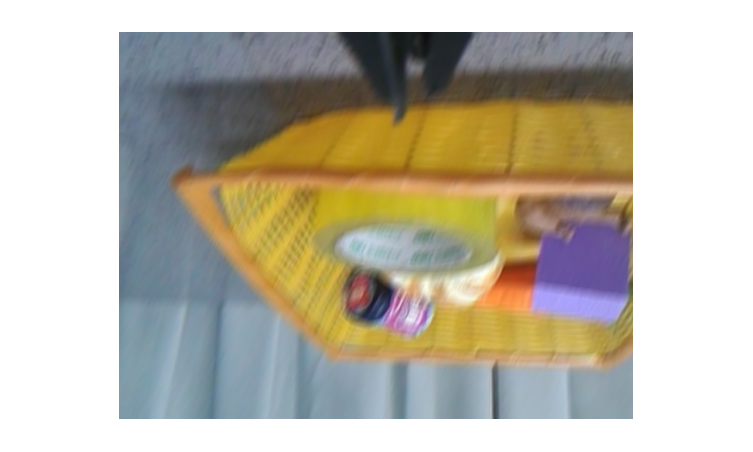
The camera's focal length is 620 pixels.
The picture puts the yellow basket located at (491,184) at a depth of 10.4 inches.
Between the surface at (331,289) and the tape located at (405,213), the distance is 9.3 inches.
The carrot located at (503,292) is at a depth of 20.5 inches.
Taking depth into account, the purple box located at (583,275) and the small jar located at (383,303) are 7.4 inches apart.
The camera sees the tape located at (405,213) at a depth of 12.6 inches.
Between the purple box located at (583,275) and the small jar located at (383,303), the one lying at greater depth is the small jar.
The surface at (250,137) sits 14.4 inches from the camera.
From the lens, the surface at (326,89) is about 12.3 inches away.
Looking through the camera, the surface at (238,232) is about 13.6 inches away.
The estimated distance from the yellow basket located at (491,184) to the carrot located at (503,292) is 10.7 inches.
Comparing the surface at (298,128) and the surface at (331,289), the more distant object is the surface at (331,289).
